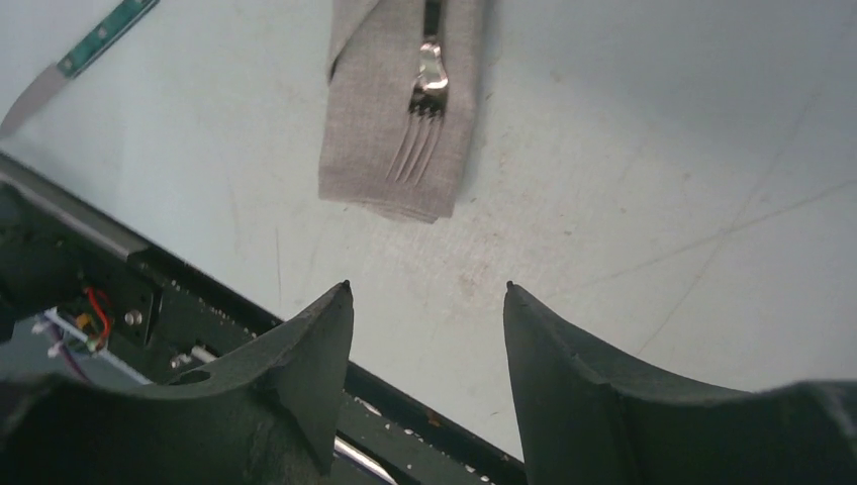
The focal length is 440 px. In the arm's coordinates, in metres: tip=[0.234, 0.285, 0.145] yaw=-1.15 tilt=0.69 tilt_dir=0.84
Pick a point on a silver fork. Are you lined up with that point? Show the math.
Silver fork: at (426, 108)
Going straight down, the gripper lands at: (498, 215)
Error right in the image ≈ -0.041 m
Error up in the image ≈ 0.063 m
Image right, in the arm's axes = (cos(yaw), sin(yaw)) = (cos(-1.15), sin(-1.15)) = (0.408, -0.913)
Image up, in the arm's axes = (-sin(yaw), cos(yaw)) = (0.913, 0.408)
Move = error right × image right + error up × image up = -0.041 × (0.408, -0.913) + 0.063 × (0.913, 0.408) = (0.041, 0.063) m
New position = tip + move = (0.234, 0.285) + (0.041, 0.063) = (0.275, 0.348) m
Length of the move = √(0.041² + 0.063²) = 0.075 m
Lined up (within 0.02 m)? 0.075 ≥ 0.02, so no
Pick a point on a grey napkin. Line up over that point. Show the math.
Grey napkin: at (376, 37)
Going straight down, the gripper lands at: (498, 215)
Error right in the image ≈ -0.070 m
Error up in the image ≈ 0.103 m
Image right, in the arm's axes = (cos(yaw), sin(yaw)) = (cos(-1.15), sin(-1.15)) = (0.408, -0.913)
Image up, in the arm's axes = (-sin(yaw), cos(yaw)) = (0.913, 0.408)
Move = error right × image right + error up × image up = -0.070 × (0.408, -0.913) + 0.103 × (0.913, 0.408) = (0.065, 0.106) m
New position = tip + move = (0.234, 0.285) + (0.065, 0.106) = (0.299, 0.391) m
Length of the move = √(0.065² + 0.106²) = 0.124 m
Lined up before the move (within 0.02 m)? 0.124 ≥ 0.02, so no
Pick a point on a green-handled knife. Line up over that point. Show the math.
Green-handled knife: at (49, 83)
Going straight down, the gripper lands at: (498, 215)
Error right in the image ≈ -0.374 m
Error up in the image ≈ 0.088 m
Image right, in the arm's axes = (cos(yaw), sin(yaw)) = (cos(-1.15), sin(-1.15)) = (0.408, -0.913)
Image up, in the arm's axes = (-sin(yaw), cos(yaw)) = (0.913, 0.408)
Move = error right × image right + error up × image up = -0.374 × (0.408, -0.913) + 0.088 × (0.913, 0.408) = (-0.072, 0.377) m
New position = tip + move = (0.234, 0.285) + (-0.072, 0.377) = (0.162, 0.662) m
Length of the move = √((-0.072)² + 0.377²) = 0.384 m
Lined up before the move (within 0.02 m)? 0.384 ≥ 0.02, so no
